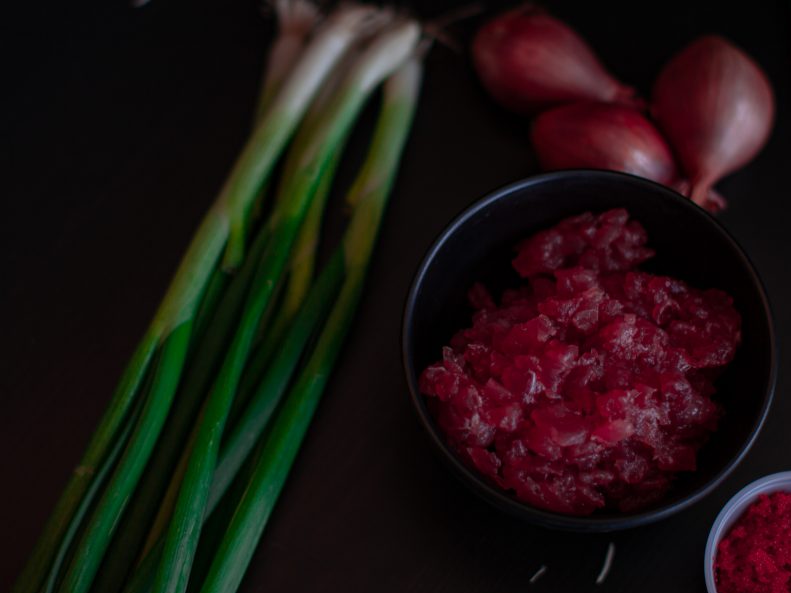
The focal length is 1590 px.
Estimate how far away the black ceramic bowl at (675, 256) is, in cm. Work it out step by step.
Edges: (400, 354), (777, 354)
Actual span ≈ 11.7 cm
Apparent span = 777 - 400 = 377 px
Depth = focal length × actual span / apparent span = 1590 × 11.7 / 377 = 49.3 cm
